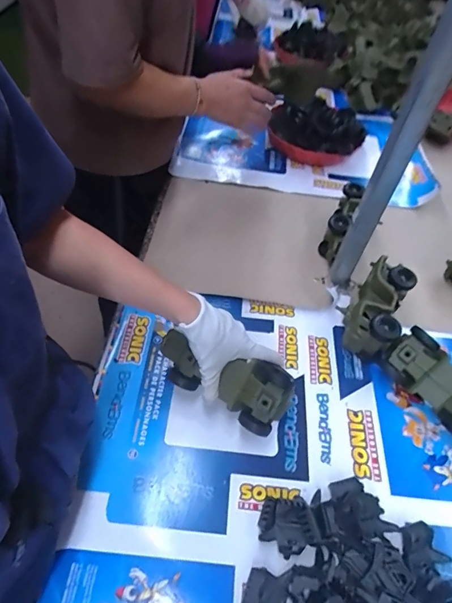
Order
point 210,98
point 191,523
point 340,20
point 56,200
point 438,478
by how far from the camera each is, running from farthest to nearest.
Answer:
point 340,20 > point 210,98 > point 438,478 > point 191,523 > point 56,200

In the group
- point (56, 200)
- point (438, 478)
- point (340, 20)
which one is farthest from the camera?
point (340, 20)

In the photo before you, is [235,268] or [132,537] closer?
[132,537]

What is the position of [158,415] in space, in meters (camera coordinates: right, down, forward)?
(-0.093, 0.158, 0.539)

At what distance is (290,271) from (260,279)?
6.2 centimetres

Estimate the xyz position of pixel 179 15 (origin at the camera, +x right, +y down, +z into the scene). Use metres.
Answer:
(-0.072, -0.443, 0.601)

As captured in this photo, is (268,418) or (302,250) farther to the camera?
(302,250)

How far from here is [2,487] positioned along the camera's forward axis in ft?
0.828

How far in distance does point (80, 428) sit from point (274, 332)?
33.8 cm

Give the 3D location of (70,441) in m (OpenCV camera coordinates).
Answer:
(-0.154, 0.138, 0.384)

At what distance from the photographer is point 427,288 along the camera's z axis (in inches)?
30.33

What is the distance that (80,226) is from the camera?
0.428 m

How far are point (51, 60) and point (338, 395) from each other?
653 millimetres

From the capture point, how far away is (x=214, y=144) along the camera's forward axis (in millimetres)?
946

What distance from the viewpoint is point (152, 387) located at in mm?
560

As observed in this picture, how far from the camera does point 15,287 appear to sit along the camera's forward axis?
0.248 metres

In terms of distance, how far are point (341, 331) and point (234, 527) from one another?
13.28 inches

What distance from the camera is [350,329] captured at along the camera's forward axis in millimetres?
593

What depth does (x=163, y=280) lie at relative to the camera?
0.460m

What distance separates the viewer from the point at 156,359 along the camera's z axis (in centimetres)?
58.7

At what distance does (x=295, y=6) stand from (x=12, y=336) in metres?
1.843

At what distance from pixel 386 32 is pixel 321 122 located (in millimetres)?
823

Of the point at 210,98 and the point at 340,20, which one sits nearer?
the point at 210,98
